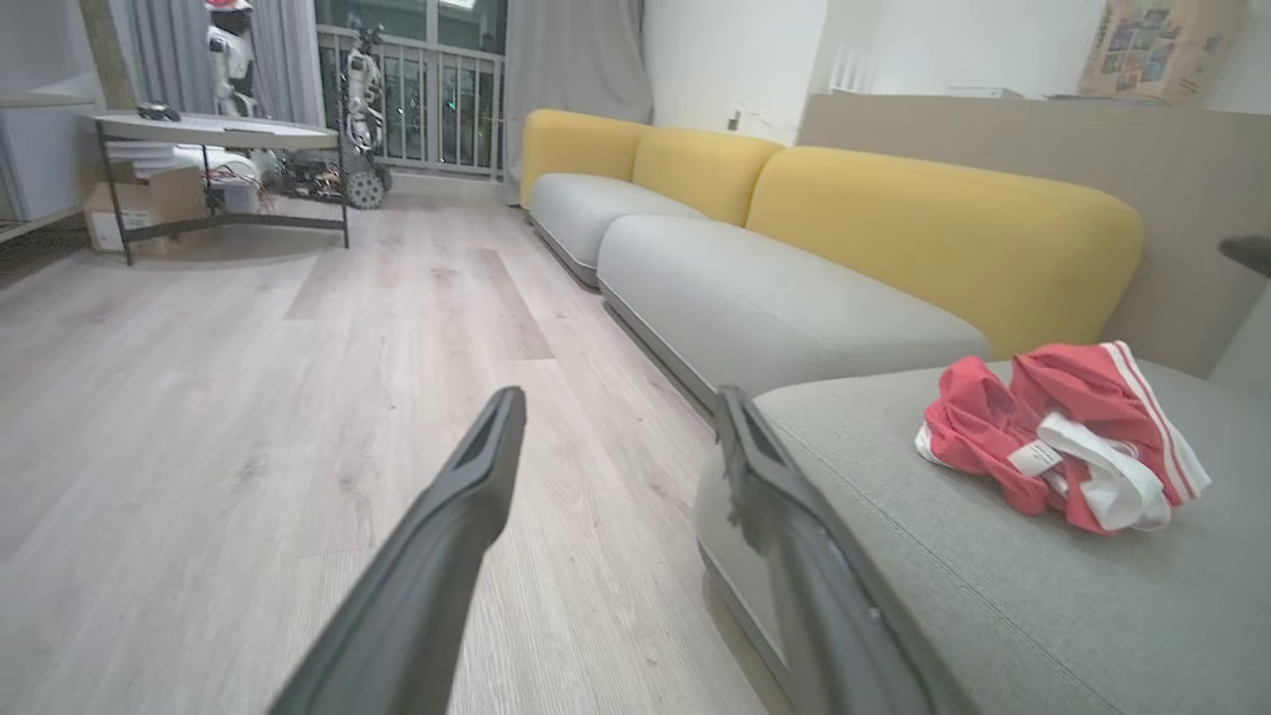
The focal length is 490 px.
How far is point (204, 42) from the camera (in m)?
2.506
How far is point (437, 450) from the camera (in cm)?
96.8
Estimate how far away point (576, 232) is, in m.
2.017
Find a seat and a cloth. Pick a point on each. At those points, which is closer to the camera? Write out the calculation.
Seat: pixel (580, 202), depth ≈ 204.7 cm
Cloth: pixel (1069, 435), depth ≈ 41.8 cm
Depths: 41.8 < 204.7
Closer to the camera: cloth
